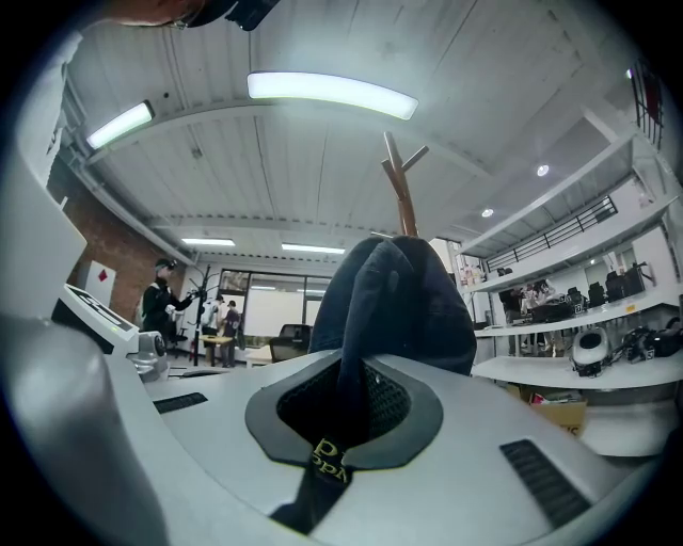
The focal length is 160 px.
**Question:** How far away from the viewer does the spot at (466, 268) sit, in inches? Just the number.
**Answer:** 51.9

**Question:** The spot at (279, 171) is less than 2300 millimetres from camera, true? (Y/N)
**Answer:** Y

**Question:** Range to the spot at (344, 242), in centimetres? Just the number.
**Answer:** 332.7

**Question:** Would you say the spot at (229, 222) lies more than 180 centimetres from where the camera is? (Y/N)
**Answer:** Y

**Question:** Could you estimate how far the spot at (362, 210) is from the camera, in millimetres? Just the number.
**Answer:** 2363

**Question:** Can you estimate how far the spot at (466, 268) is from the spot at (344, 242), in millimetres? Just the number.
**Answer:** 2410

